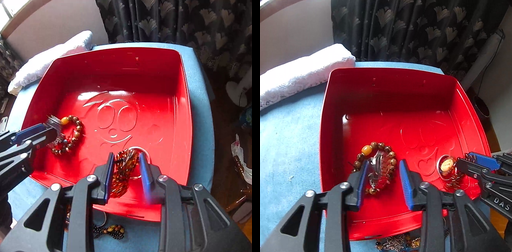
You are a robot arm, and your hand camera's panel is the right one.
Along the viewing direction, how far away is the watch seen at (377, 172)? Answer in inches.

It's 5.9in away.

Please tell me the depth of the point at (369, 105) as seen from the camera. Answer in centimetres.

I'd say 22.2cm.

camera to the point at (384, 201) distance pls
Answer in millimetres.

Somewhere near 148mm.

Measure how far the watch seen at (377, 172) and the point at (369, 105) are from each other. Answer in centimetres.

The distance is about 12.6cm.

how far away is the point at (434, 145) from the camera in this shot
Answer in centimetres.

Around 20.7cm.

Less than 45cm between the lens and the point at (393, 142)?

Yes

